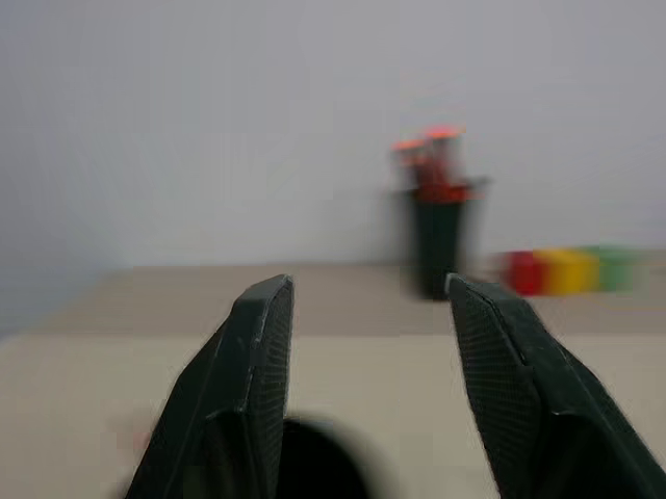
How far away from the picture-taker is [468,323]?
88 mm

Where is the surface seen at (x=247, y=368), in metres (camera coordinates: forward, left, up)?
(0.064, 0.013, -0.018)

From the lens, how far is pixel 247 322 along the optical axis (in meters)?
0.073

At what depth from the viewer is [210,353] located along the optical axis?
0.223 feet

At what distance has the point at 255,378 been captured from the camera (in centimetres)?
6.5

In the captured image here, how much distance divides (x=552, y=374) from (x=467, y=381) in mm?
32

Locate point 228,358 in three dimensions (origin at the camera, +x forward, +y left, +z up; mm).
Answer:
(66, 17, -17)

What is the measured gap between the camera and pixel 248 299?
80 millimetres

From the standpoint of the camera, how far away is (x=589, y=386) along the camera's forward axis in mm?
62

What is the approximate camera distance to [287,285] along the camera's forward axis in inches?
3.97

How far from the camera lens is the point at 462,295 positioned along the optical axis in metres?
0.093

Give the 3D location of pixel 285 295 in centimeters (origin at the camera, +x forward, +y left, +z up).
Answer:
(9.6, 1.1, -1.0)

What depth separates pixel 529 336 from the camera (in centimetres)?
6.9
